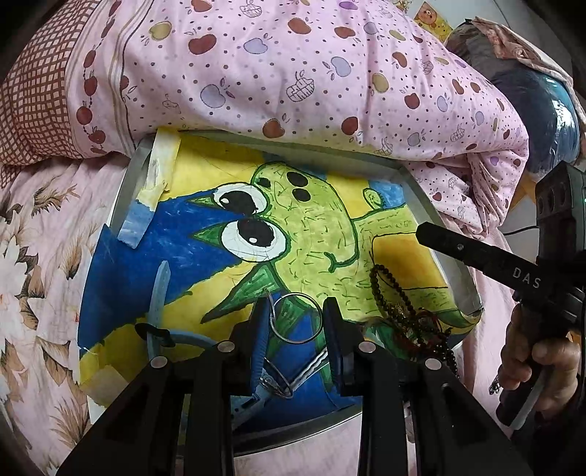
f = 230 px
Input: How far does the painted green cartoon creature drawing at pixel (315,234) lie from the point of view of this shot in centimeters?
Output: 20.6cm
Input: How far from the camera would you say the surface at (123,320) is in centimeters?
Output: 9.7cm
Input: Depth estimate for the surface at (182,92), please. Report lengths in centimeters.
Output: 11.5cm
Input: What's the camera depth reading for the pink apple-print quilt at pixel (293,73) in centimeters?
Output: 13.2cm
Input: Judge whether the pale blue plastic strap at pixel (159,293) lies more than 5.2cm away from the camera. True or false?
Output: True
Input: Using depth, how far is the pale blue plastic strap at pixel (159,293) from the pink apple-print quilt at pixel (293,73) in centimeters?
Output: 17.8cm
Input: distance camera the surface at (122,211)
Report lengths in centimeters.
Output: 12.5cm
